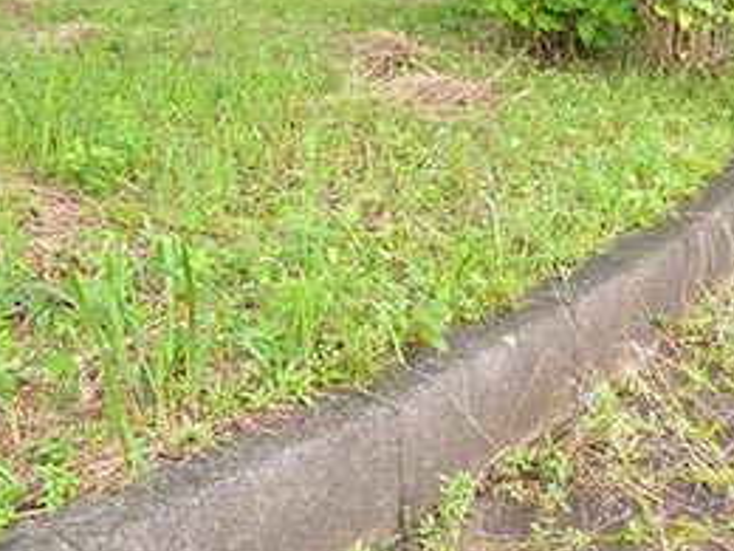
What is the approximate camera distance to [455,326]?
257cm

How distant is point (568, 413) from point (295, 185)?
0.93 metres

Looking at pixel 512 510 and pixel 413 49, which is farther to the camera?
pixel 413 49

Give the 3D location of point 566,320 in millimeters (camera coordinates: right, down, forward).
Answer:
(454, 105, 2696)

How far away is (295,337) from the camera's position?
2.39 m

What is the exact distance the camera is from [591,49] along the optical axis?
463 centimetres

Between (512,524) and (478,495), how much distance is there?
0.11 meters

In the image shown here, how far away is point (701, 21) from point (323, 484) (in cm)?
289

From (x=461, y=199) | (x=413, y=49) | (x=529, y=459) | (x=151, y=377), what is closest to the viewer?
(x=151, y=377)

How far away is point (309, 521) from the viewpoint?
2.17 metres

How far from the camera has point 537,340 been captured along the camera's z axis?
2609mm

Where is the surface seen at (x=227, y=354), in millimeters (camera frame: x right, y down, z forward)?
(-259, 147, 2357)

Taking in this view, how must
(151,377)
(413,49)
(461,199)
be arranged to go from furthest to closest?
(413,49), (461,199), (151,377)

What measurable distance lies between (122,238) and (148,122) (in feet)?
2.70

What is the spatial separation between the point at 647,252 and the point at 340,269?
2.88ft

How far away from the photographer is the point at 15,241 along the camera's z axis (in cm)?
264

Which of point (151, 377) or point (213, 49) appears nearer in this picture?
point (151, 377)

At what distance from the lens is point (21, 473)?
2.03 meters

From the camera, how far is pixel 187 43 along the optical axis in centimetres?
456

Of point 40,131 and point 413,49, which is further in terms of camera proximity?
point 413,49

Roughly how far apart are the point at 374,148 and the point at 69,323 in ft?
4.16

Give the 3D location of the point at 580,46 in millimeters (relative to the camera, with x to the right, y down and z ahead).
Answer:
(842, -909, 4614)

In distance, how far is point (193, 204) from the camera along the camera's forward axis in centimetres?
294
